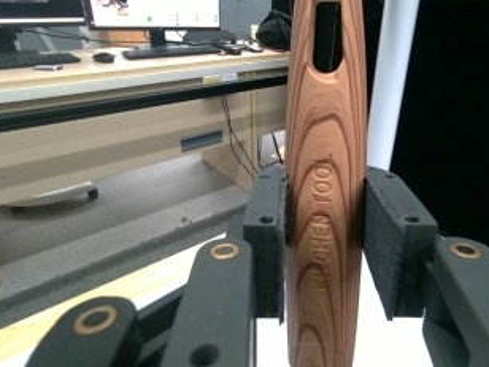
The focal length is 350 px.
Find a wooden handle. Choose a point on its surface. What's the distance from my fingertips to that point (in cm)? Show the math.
Where the fingertips would meet: at (316, 199), depth: about 11.4 cm
Wooden handle: at (326, 159), depth: about 9.4 cm
Forward = object depth - fingertip depth = 9.4 - 11.4 = -2.0 cm
Right of the fingertips: about 0.1 cm
Down from the fingertips: about -1.2 cm
Straight-line distance = sqrt(forward^2 + right^2 + down^2) = sqrt((-2.0)^2 + 0.1^2 + (-1.2)^2) = 2.3 cm
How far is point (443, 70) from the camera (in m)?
1.214
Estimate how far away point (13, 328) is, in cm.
44.8
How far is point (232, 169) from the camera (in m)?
1.966
